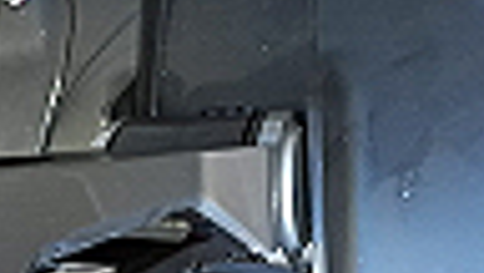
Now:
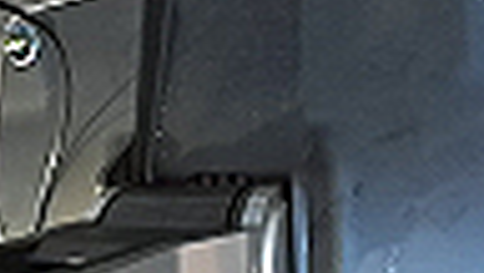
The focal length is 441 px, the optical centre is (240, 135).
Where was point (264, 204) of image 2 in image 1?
[279, 128]
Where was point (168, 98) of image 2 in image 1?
[173, 33]
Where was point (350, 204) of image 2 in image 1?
[365, 130]
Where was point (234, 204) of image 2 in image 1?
[249, 127]
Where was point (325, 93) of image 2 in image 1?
[338, 19]
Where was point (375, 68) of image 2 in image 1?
out of view
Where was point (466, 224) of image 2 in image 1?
[483, 145]
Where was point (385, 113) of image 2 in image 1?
[401, 37]
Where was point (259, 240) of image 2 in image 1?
[277, 158]
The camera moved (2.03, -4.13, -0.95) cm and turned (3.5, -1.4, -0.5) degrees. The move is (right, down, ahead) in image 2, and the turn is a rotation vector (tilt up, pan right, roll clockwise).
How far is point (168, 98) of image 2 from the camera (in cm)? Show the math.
Match in image 1: (173, 33)
Lens distortion: small
Corrected for the turn = (173, 33) rotated by (-3.5, 1.4, 0.5) degrees = (185, 61)
Parallax in y = 61 - 98 = -37 px
Pixels from centre = 61 - 135 = -74 px
Depth = (focal length * move down - pixels from centre * move ahead) / parallax = (441 * (-4.13) - (-74) * (-0.95)) / (-37) = (-1821.33 - 70.3) / (-37) = -1891.63 / (-37) = 51.1 cm
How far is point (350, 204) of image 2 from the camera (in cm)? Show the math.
Match in image 1: (365, 130)
Lens distortion: small
Corrected for the turn = (365, 130) rotated by (-3.5, 1.4, 0.5) degrees = (377, 158)
Parallax in y = 158 - 204 = -46 px
Pixels from centre = 158 - 135 = 23 px
Depth = (focal length * move down - pixels from centre * move ahead) / parallax = (441 * (-4.13) - 23 * (-0.95)) / (-46) = (-1821.33 - (-21.85)) / (-46) = -1799.48 / (-46) = 39.1 cm
